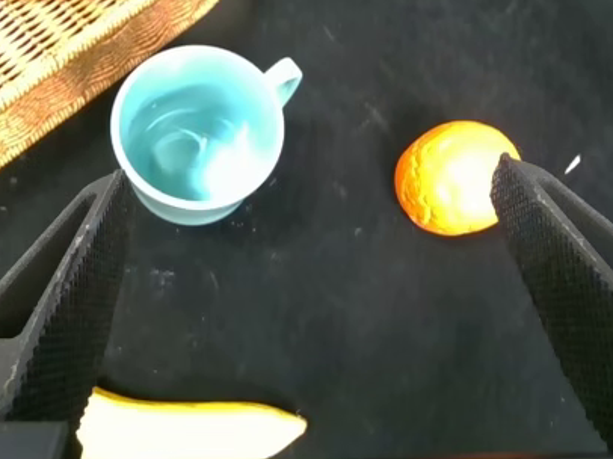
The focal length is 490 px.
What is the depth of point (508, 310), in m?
0.34
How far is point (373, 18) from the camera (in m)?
0.37
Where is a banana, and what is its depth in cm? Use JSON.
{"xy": [136, 432], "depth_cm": 25.3}
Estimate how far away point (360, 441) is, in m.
0.30
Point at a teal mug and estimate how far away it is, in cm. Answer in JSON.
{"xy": [197, 113], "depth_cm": 29.6}
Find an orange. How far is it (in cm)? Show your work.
Pixel: (449, 162)
Edge pixels: (432, 232), (472, 121)
Size in pixels = √((472 − 432)² + (232 − 121)²) = 118 px
True size ≈ 7.1 cm
Depth = focal length × true size ÷ size in pixels = 490 × 7.1 ÷ 118 = 29.5 cm
